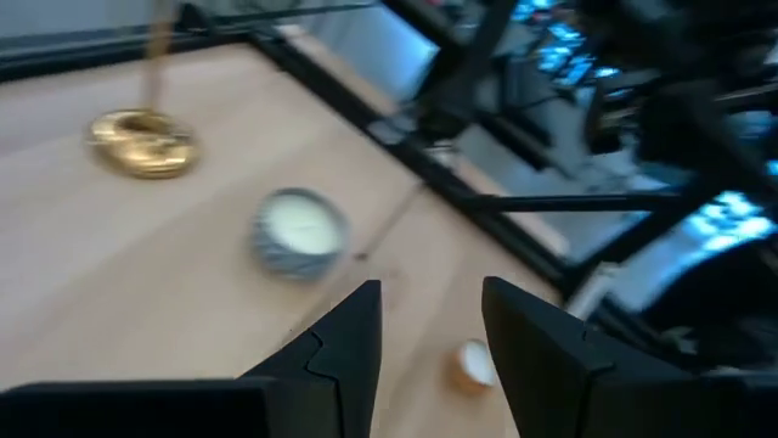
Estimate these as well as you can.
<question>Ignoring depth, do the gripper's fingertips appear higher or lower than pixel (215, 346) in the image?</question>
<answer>In the image, the gripper's fingertips appear higher than pixel (215, 346).</answer>
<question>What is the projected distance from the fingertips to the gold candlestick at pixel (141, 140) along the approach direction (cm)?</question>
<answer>Approx. 17.1 centimetres.</answer>
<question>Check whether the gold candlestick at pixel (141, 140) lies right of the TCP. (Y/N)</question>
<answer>N</answer>
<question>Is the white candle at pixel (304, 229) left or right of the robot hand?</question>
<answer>Left, judging by the image.</answer>
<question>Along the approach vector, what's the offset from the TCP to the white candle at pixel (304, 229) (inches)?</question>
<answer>Close to 6.1 inches.</answer>
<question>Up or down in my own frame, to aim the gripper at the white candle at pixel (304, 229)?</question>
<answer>Go down.</answer>
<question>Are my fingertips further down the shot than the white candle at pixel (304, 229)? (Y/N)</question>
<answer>Y.</answer>
